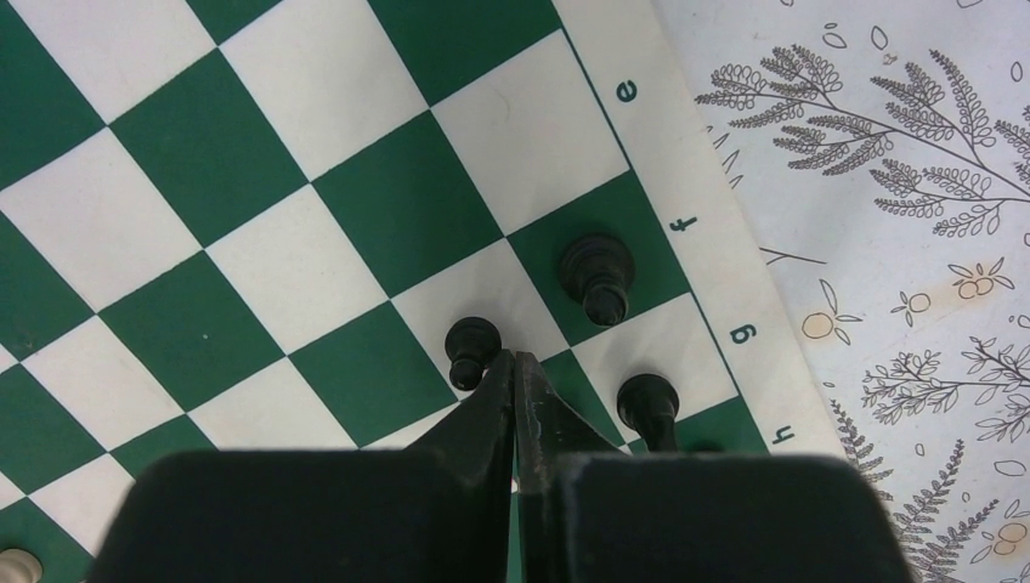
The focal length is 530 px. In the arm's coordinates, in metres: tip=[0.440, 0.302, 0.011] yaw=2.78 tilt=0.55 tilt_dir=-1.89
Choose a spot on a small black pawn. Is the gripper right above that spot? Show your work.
Small black pawn: pixel (474, 337)
Going straight down, the gripper lands at: (517, 357)
Error right in the image: about -0.012 m
Error up in the image: about 0.008 m
Image right, in the arm's axes = (cos(yaw), sin(yaw)) = (cos(2.78), sin(2.78)) = (-0.935, 0.354)
Image up, in the arm's axes = (-sin(yaw), cos(yaw)) = (-0.354, -0.935)
Move = error right * image right + error up * image up = -0.012 * (-0.935, 0.354) + 0.008 * (-0.354, -0.935) = (0.008, -0.012) m
New position = tip + move = (0.440, 0.302) + (0.008, -0.012) = (0.448, 0.290) m
Distance to move = sqrt(0.008^2 + (-0.012)^2) = 0.014 m
Lined up (within 0.02 m)? 0.014 < 0.02, so yes
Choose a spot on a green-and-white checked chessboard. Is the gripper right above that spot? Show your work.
Green-and-white checked chessboard: pixel (309, 175)
Going straight down, the gripper lands at: (517, 357)
Error right in the image: about -0.053 m
Error up in the image: about 0.053 m
Image right, in the arm's axes = (cos(yaw), sin(yaw)) = (cos(2.78), sin(2.78)) = (-0.935, 0.354)
Image up, in the arm's axes = (-sin(yaw), cos(yaw)) = (-0.354, -0.935)
Move = error right * image right + error up * image up = -0.053 * (-0.935, 0.354) + 0.053 * (-0.354, -0.935) = (0.031, -0.068) m
New position = tip + move = (0.440, 0.302) + (0.031, -0.068) = (0.471, 0.234) m
Distance to move = sqrt(0.031^2 + (-0.068)^2) = 0.075 m
Lined up (within 0.02 m)? 0.075 >= 0.02, so no
